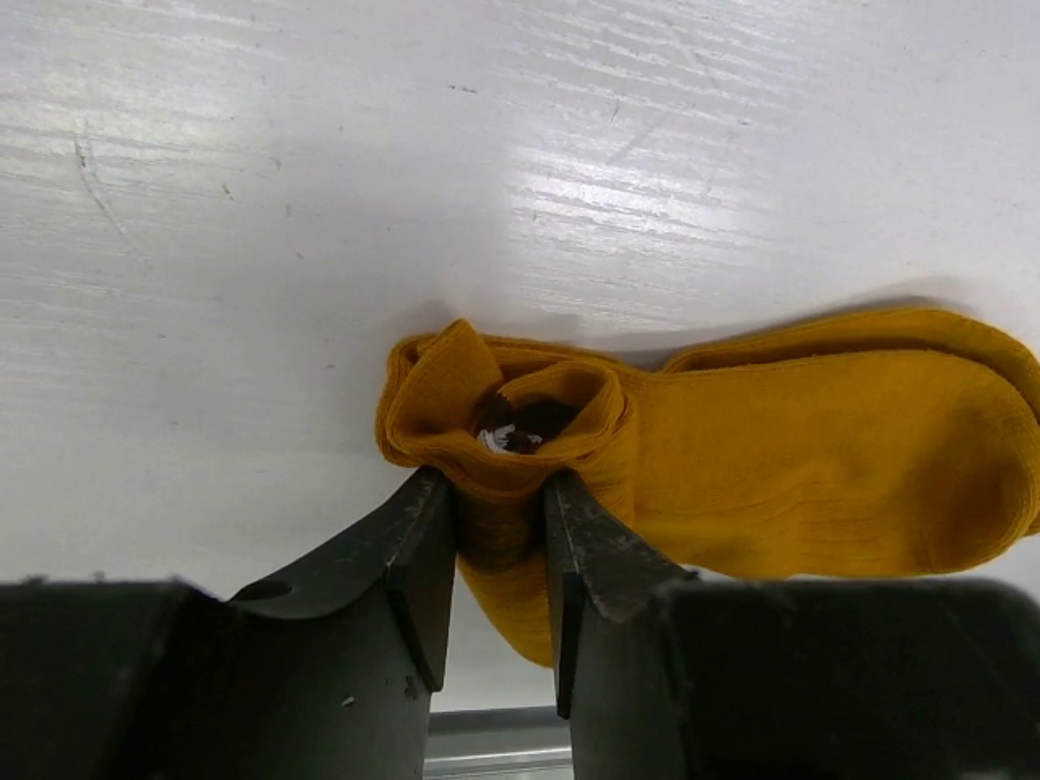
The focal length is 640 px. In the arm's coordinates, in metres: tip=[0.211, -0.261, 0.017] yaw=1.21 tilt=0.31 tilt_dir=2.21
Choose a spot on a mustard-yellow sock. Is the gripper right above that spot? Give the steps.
Mustard-yellow sock: at (853, 446)
Where the gripper would land: (499, 468)
Gap right in the picture ≈ 0.094 m
Gap up in the picture ≈ -0.008 m, ignoring height (the point only appears above the landing spot because of the viewpoint)
Picture right, in the arm's axes = (cos(yaw), sin(yaw)) = (cos(1.21), sin(1.21)) = (0.353, 0.936)
Picture up, in the arm's axes = (-sin(yaw), cos(yaw)) = (-0.936, 0.353)
Move = gap right × picture right + gap up × picture up = 0.094 × (0.353, 0.936) + (-0.008) × (-0.936, 0.353) = (0.041, 0.085) m
Goal = tip + move = (0.211, -0.261) + (0.041, 0.085) = (0.252, -0.176) m
Length of the move = √(0.041² + 0.085²) = 0.094 m
Lined up (within 0.02 m)? 0.094 ≥ 0.02, so no
